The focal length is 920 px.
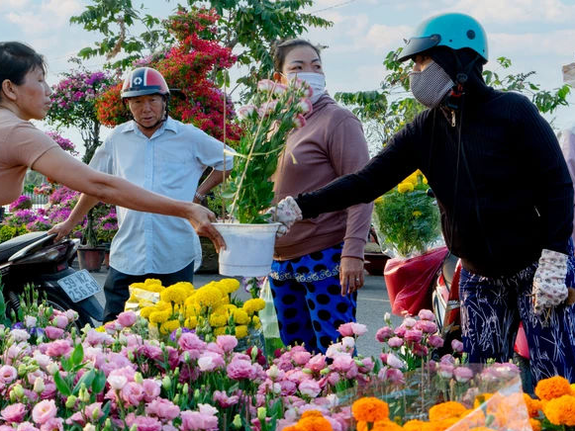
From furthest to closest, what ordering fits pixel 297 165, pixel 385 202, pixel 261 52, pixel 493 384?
pixel 261 52, pixel 385 202, pixel 297 165, pixel 493 384

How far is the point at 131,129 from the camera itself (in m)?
4.98

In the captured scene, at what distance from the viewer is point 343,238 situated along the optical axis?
155 inches

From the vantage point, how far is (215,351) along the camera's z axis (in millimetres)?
2400

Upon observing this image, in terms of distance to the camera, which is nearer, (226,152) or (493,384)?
(493,384)

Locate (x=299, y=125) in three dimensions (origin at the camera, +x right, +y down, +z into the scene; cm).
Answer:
(4, -30, 305)

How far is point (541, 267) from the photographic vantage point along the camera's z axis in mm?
2886

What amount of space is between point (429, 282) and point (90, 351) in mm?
3245

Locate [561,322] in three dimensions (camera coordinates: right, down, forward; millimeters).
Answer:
(911, 357, 3046)

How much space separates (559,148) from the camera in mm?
2967

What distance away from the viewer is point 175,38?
1625cm

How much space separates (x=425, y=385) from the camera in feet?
6.87

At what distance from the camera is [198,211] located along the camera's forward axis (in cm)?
297

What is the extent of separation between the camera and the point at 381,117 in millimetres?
14465

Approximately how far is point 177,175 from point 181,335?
2.54 metres

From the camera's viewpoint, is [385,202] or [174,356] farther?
[385,202]

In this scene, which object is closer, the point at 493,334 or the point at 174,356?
the point at 174,356

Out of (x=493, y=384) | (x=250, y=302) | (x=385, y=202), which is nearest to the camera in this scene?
(x=493, y=384)

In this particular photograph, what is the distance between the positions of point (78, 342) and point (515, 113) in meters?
1.54

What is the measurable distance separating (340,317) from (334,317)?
0.03m

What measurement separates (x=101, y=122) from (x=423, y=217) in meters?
9.84

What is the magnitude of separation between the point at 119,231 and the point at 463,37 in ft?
8.68

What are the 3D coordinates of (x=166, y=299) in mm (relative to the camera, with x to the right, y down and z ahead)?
(-393, 272, 2979)
